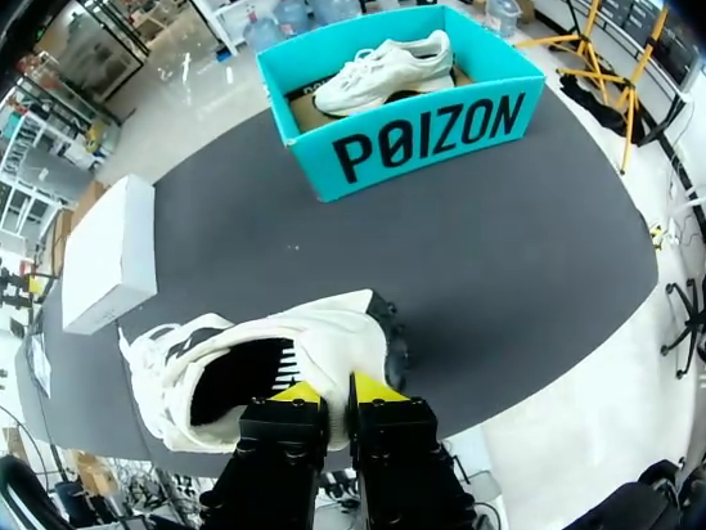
Depth to the teal shoebox at [422, 134], please. [mm] 339 millimeters
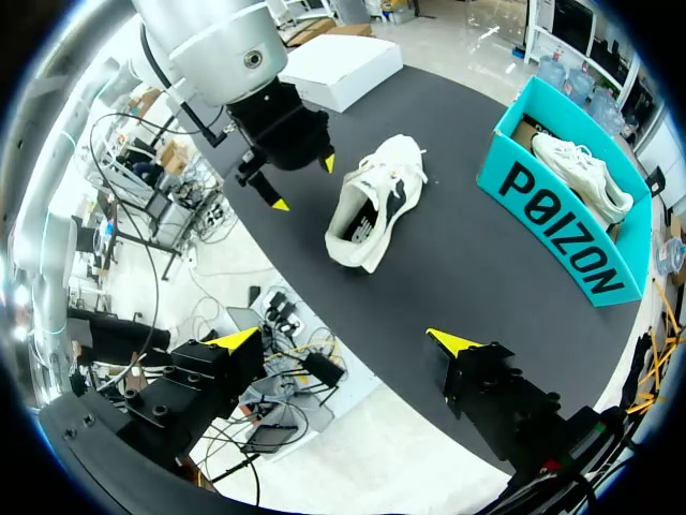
Depth to pixel [379, 248], please. [mm] 400 millimeters
